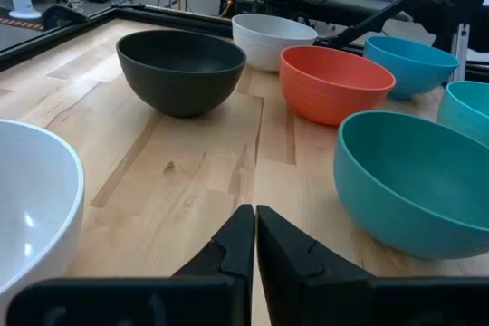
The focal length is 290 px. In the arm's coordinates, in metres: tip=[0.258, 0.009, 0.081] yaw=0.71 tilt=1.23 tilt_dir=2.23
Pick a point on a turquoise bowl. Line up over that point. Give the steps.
Turquoise bowl: pixel (429, 221)
Going straight down, the gripper lands at: (226, 316)
Error right in the image ≈ 0.127 m
Error up in the image ≈ 0.050 m
Image right, in the arm's axes = (cos(yaw), sin(yaw)) = (cos(0.71), sin(0.71)) = (0.758, 0.652)
Image up, in the arm's axes = (-sin(yaw), cos(yaw)) = (-0.652, 0.758)
Move = error right · image right + error up · image up = 0.127 · (0.758, 0.652) + 0.050 · (-0.652, 0.758) = (0.064, 0.121) m
New position = tip + move = (0.258, 0.009) + (0.064, 0.121) = (0.322, 0.130) m
Length of the move = √(0.064² + 0.121²) = 0.137 m
Lined up before the move (within 0.02 m)? 0.137 ≥ 0.02, so no
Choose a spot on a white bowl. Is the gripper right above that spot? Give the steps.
White bowl: pixel (11, 180)
Going straight down, the gripper lands at: (226, 316)
Error right in the image ≈ -0.155 m
Error up in the image ≈ 0.080 m
Image right, in the arm's axes = (cos(yaw), sin(yaw)) = (cos(0.71), sin(0.71)) = (0.758, 0.652)
Image up, in the arm's axes = (-sin(yaw), cos(yaw)) = (-0.652, 0.758)
Move = error right · image right + error up · image up = -0.155 · (0.758, 0.652) + 0.080 · (-0.652, 0.758) = (-0.170, -0.040) m
New position = tip + move = (0.258, 0.009) + (-0.170, -0.040) = (0.088, -0.031) m
Length of the move = √((-0.170)² + (-0.040)²) = 0.175 m
Lined up (within 0.02 m)? 0.175 ≥ 0.02, so no
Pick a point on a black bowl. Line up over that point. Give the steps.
Black bowl: pixel (186, 81)
Going straight down, the gripper lands at: (226, 316)
Error right in the image ≈ -0.047 m
Error up in the image ≈ 0.211 m
Image right, in the arm's axes = (cos(yaw), sin(yaw)) = (cos(0.71), sin(0.71)) = (0.758, 0.652)
Image up, in the arm's axes = (-sin(yaw), cos(yaw)) = (-0.652, 0.758)
Move = error right · image right + error up · image up = -0.047 · (0.758, 0.652) + 0.211 · (-0.652, 0.758) = (-0.173, 0.129) m
New position = tip + move = (0.258, 0.009) + (-0.173, 0.129) = (0.085, 0.138) m
Length of the move = √((-0.173)² + 0.129²) = 0.216 m
Lined up before the move (within 0.02 m)? 0.216 ≥ 0.02, so no
